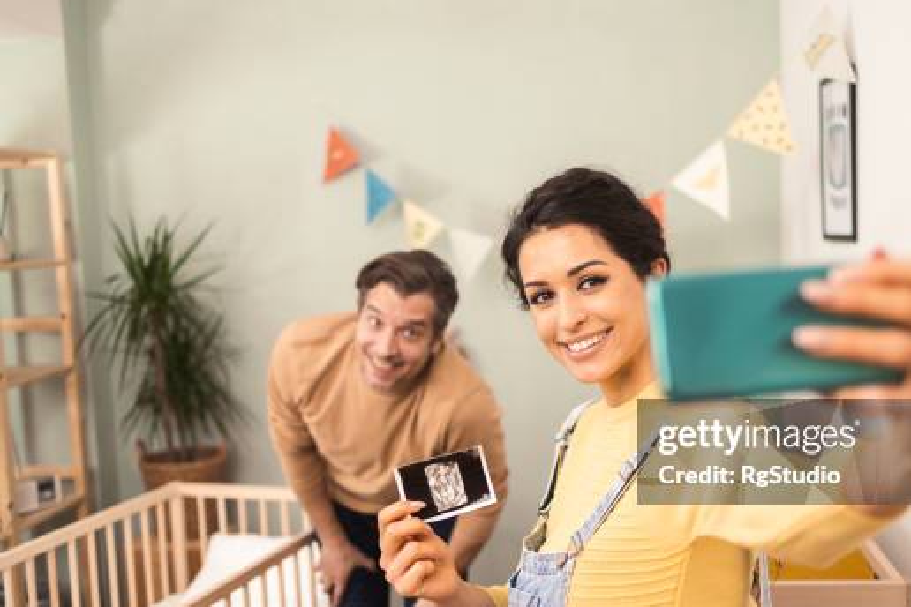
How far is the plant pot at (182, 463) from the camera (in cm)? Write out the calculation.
Opposite edges: (139, 470), (228, 463)
Physical size ≈ 31.2 cm
Size in the image = √((228 - 139)² + (470 - 463)²) = 89 px
Focal length ≈ 940 px
Distance = focal length × physical size / size in the image = 940 × 31.2 / 89 = 329.5 cm
